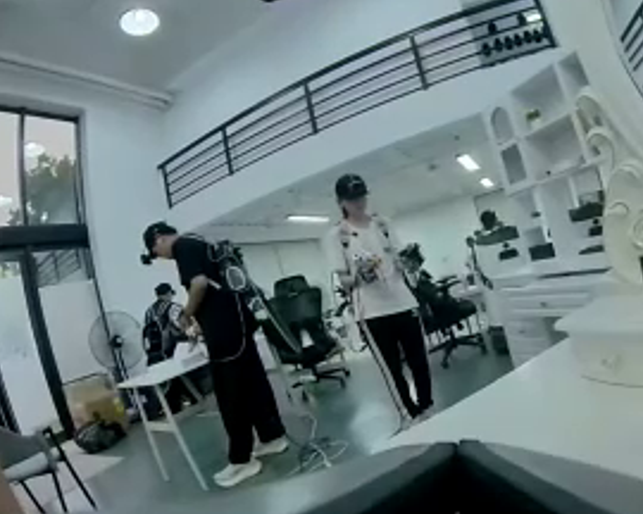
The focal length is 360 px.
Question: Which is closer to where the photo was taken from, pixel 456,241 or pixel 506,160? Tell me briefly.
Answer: Pretty sure it's pixel 506,160.

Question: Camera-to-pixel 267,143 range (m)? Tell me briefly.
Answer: Around 5.10 meters.

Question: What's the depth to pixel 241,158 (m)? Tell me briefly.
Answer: The camera is 5.39 meters from pixel 241,158.

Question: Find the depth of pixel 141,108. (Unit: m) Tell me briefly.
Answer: Its depth is about 6.26 meters.

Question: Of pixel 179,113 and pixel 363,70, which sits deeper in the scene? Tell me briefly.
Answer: It's pixel 179,113.

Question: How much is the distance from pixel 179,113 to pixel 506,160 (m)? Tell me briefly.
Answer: roughly 5.66 meters

